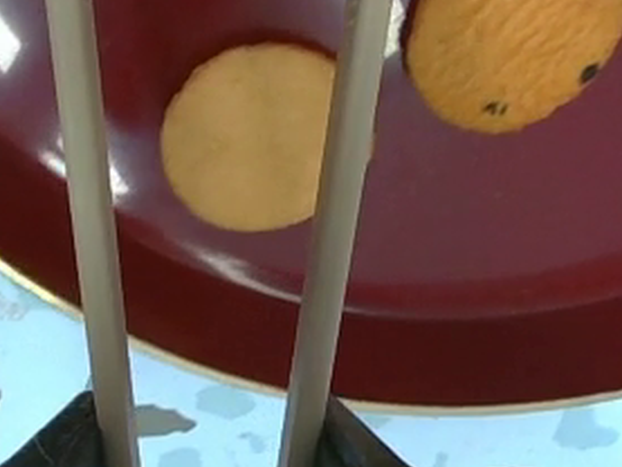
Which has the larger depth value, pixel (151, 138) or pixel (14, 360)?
Pixel (14, 360).
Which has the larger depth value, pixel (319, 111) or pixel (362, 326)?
Pixel (362, 326).
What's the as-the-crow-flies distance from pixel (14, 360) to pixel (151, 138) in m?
0.072 m.
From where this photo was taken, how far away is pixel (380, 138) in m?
0.194 m.
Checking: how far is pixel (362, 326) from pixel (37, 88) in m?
0.093 m.
